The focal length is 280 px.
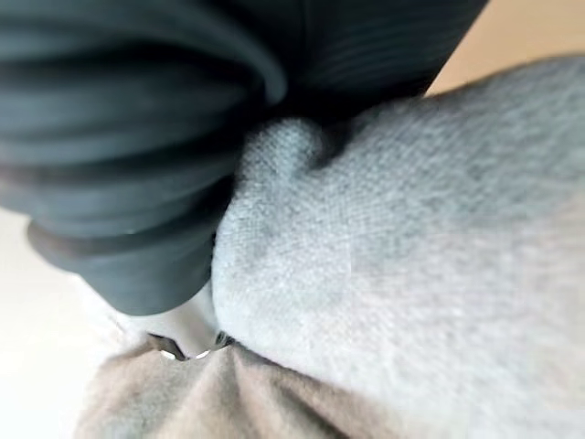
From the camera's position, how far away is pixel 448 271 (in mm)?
52

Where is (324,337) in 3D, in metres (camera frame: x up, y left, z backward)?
(-0.027, -0.010, -0.069)

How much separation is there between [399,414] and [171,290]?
0.063 meters

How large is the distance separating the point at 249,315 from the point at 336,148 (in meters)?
0.049

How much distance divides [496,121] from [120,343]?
0.425 feet

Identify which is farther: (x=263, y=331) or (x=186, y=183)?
(x=263, y=331)

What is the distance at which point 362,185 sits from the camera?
0.198 ft

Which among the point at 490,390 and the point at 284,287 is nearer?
the point at 490,390

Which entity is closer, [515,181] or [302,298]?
[515,181]

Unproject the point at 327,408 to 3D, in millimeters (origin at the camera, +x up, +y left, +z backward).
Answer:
(-48, -11, -75)

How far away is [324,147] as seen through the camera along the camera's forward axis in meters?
0.066

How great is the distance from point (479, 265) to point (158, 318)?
3.16 inches

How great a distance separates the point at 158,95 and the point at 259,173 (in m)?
0.028

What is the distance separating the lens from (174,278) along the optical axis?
0.068m

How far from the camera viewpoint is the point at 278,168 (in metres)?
0.066

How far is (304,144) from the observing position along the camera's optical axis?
0.065 metres

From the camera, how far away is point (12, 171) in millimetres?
45

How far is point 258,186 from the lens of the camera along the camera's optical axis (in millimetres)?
66

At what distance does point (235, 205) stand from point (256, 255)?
0.014 meters

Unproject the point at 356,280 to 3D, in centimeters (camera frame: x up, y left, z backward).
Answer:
(-1.1, -1.6, -6.2)

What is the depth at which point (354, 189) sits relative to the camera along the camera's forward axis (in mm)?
61
